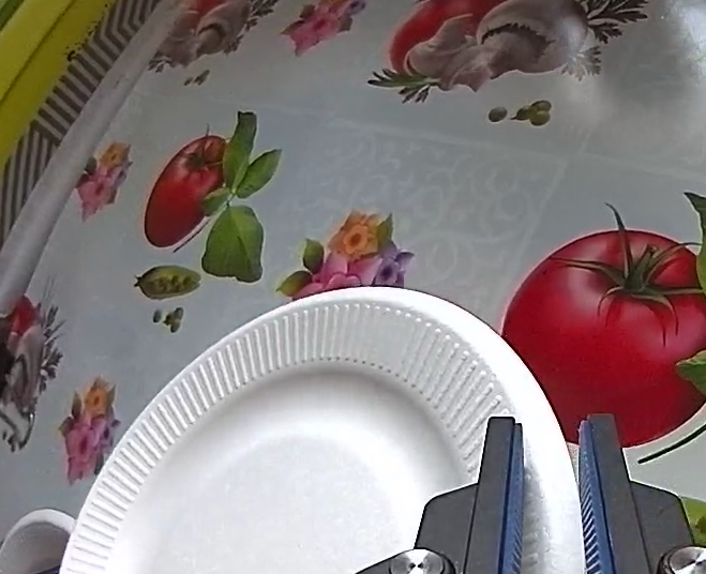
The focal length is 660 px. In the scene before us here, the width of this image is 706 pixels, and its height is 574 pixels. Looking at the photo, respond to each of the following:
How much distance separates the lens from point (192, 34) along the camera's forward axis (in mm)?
438

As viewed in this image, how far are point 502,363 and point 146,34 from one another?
1.660ft

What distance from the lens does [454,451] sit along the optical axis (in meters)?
0.14

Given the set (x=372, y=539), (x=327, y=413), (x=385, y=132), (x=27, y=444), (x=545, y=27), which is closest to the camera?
(x=372, y=539)

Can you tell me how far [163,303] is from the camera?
0.32 m

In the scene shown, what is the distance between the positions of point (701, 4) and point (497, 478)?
20.8cm

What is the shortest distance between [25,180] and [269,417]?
44.4 centimetres

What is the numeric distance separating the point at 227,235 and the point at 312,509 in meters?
0.17

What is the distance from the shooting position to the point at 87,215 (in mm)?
416

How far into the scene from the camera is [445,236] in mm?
231

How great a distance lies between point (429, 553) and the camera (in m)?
0.08

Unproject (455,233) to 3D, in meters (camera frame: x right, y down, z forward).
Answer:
(0.036, -0.019, 0.228)

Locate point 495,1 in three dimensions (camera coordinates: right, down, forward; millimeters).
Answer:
(59, -130, 275)

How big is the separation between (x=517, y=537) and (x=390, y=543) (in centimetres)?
6.0

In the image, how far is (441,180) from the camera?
0.24 metres

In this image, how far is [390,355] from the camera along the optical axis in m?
0.16

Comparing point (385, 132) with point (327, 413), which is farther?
point (385, 132)

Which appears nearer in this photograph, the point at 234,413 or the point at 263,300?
the point at 234,413

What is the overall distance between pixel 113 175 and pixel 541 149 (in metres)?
0.30

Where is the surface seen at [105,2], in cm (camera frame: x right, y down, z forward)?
(-23.4, -24.1, 52.0)

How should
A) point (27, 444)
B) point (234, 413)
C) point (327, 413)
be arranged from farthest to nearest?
1. point (27, 444)
2. point (234, 413)
3. point (327, 413)

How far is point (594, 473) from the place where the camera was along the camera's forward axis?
0.10 metres

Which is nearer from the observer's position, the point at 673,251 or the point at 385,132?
the point at 673,251
